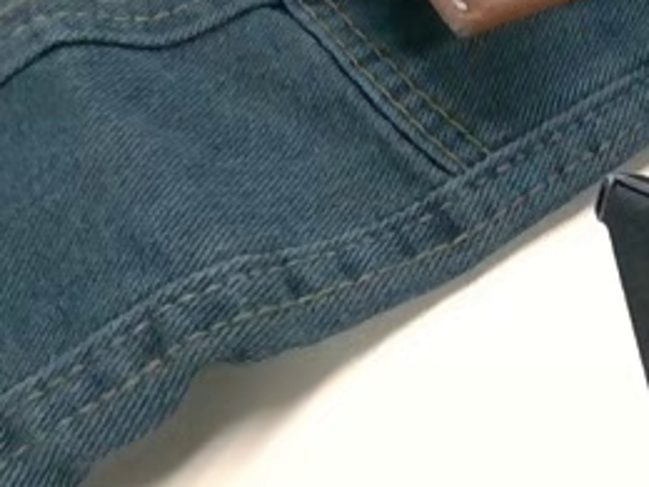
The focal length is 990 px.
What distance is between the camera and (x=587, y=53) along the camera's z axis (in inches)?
7.69

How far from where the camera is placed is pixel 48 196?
0.178 m

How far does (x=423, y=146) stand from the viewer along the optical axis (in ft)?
0.620

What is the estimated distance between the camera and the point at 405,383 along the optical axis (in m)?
0.187

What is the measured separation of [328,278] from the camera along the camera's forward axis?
0.174 m

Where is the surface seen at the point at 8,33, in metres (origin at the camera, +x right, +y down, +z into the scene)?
(-0.065, -0.043, 0.195)

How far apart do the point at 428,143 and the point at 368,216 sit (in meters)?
0.019

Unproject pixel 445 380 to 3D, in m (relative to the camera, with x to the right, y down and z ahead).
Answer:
(0.022, 0.025, 0.187)

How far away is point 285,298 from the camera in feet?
0.558

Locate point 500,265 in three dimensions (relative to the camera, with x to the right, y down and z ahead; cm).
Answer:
(3.4, 0.4, 19.8)

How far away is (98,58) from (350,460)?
0.298 ft

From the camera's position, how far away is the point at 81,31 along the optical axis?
0.632 ft

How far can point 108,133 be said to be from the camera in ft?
0.603

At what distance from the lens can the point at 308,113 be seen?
0.626 feet

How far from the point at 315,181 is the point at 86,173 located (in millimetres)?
43

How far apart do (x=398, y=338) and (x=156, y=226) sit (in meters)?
0.052

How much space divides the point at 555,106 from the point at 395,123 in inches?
1.21

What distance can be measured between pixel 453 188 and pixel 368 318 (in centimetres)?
3.0
